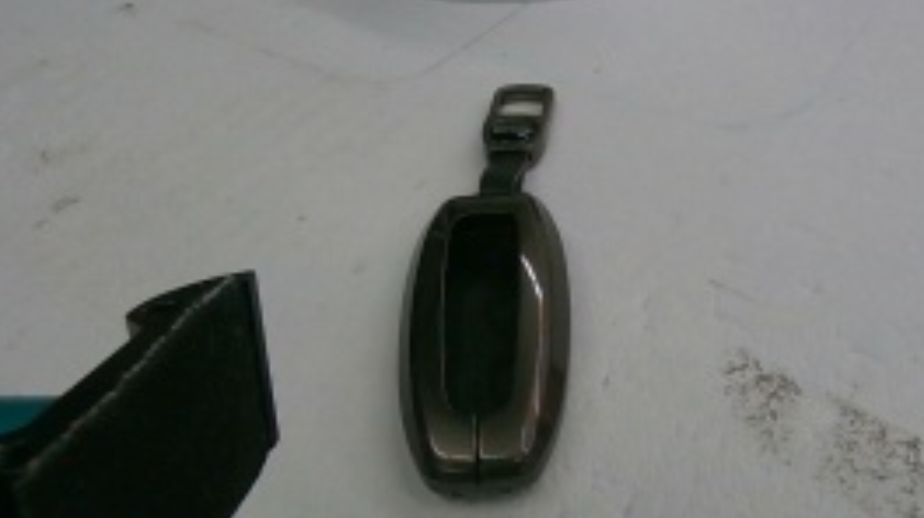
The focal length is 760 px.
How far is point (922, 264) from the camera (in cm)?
20.4
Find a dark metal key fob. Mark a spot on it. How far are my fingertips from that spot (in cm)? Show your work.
Where the fingertips would meet: at (608, 313), depth ≈ 11.2 cm
Dark metal key fob: at (484, 327), depth ≈ 18.7 cm
Forward = object depth - fingertip depth = 18.7 - 11.2 = 7.5 cm
Right of the fingertips ≈ -2.4 cm
Down from the fingertips ≈ 0.8 cm
Distance = √(forward² + right² + down²) = √(7.5² + (-2.4)² + 0.8²) = 7.9 cm
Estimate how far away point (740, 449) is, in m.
0.169
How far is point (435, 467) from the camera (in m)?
0.160
